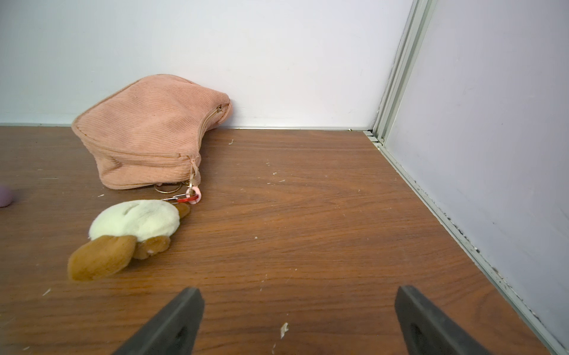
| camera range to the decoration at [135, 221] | 8.0 in |
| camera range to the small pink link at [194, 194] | 11.4 in |
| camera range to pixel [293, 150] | 16.4 in |
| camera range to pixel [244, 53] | 15.3 in |
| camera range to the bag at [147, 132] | 11.4 in |
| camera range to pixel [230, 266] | 8.3 in |
